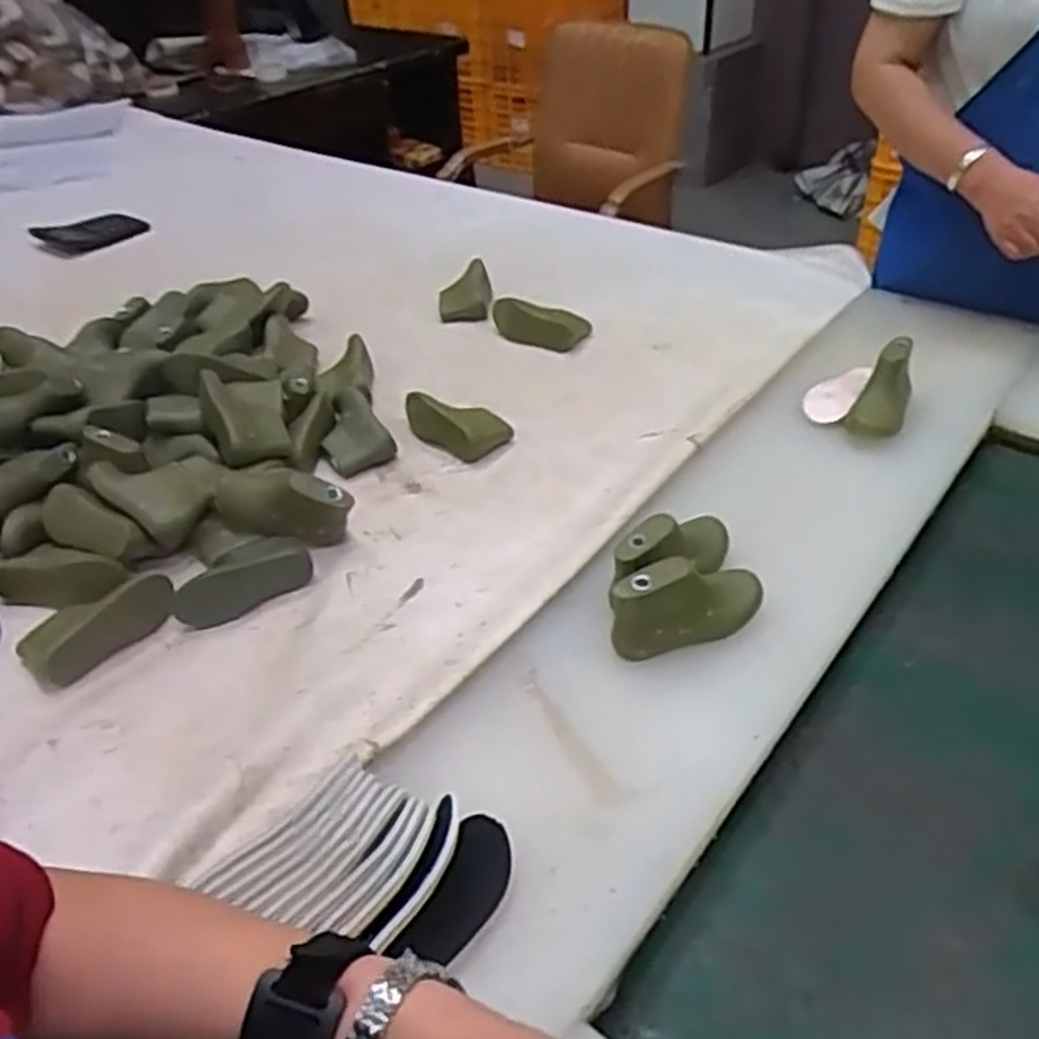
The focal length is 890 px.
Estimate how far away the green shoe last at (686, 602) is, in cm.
76.4
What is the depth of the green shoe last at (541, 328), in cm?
121.9
